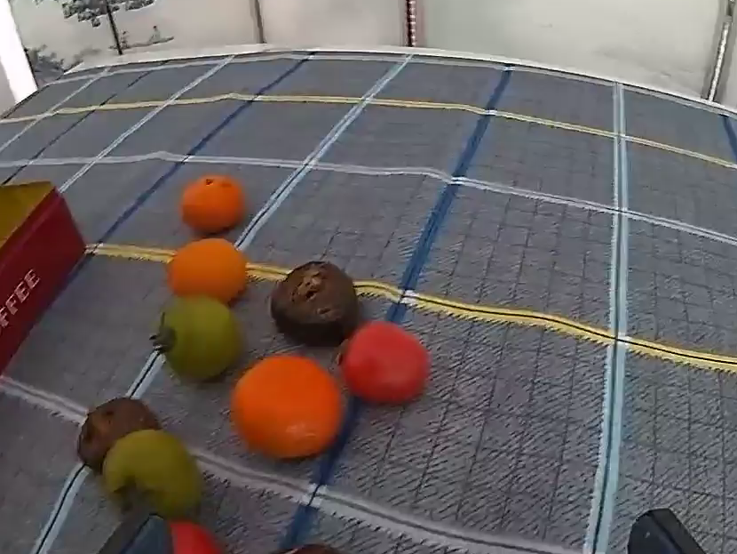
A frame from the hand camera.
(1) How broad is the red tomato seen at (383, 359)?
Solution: ~0.034 m
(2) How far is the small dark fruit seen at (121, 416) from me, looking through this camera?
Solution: ~0.197 m
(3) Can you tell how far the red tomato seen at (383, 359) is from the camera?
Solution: ~0.205 m
